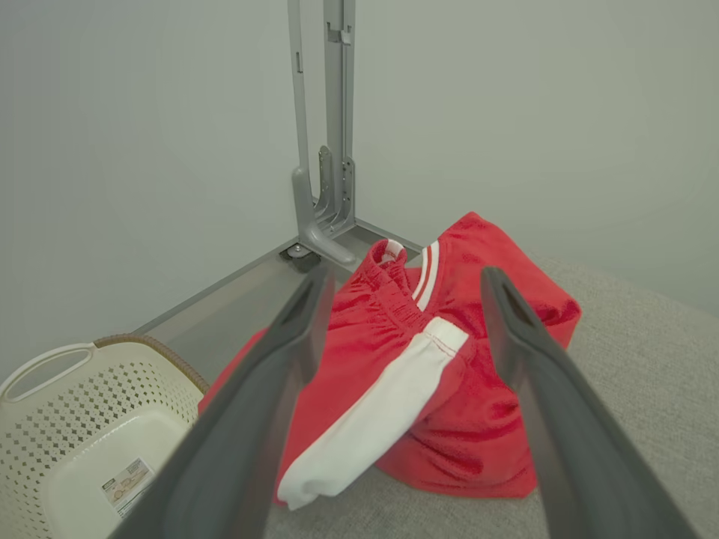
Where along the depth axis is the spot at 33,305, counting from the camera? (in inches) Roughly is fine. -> Roughly 20 inches from the viewpoint.
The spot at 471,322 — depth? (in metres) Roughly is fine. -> About 0.21 metres.
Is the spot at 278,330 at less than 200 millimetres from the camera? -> yes
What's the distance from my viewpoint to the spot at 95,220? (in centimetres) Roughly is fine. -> The spot at 95,220 sits about 52 centimetres away.
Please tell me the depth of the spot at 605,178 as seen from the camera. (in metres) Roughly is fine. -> I'd say 0.55 metres.
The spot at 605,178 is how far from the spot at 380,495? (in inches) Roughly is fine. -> Best guess: 23 inches.
